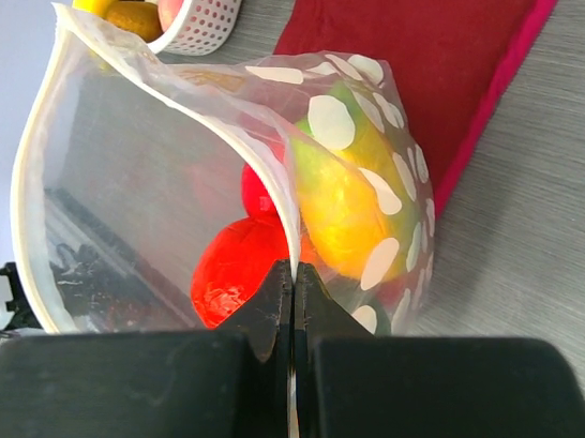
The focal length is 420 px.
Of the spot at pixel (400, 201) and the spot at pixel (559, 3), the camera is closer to the spot at pixel (400, 201).
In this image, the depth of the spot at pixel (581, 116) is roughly 11.3in.
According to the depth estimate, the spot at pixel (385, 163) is 9.1in from the camera.
